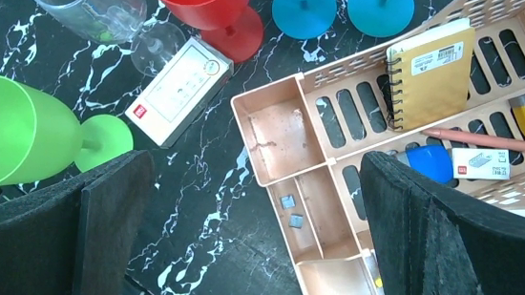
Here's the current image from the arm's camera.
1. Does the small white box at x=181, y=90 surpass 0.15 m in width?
No
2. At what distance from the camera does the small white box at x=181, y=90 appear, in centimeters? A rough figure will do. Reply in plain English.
Measured from the camera, the small white box at x=181, y=90 is 40 cm away.
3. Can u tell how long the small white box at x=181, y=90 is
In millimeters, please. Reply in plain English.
The maximum extent of the small white box at x=181, y=90 is roughly 115 mm.
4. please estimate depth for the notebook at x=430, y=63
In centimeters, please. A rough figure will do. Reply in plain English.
Relative to the camera, the notebook at x=430, y=63 sits at a depth of 34 cm.
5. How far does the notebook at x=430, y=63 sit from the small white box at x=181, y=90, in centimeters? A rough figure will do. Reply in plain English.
Measured in 3D, the distance from the small white box at x=181, y=90 to the notebook at x=430, y=63 is 25 cm.
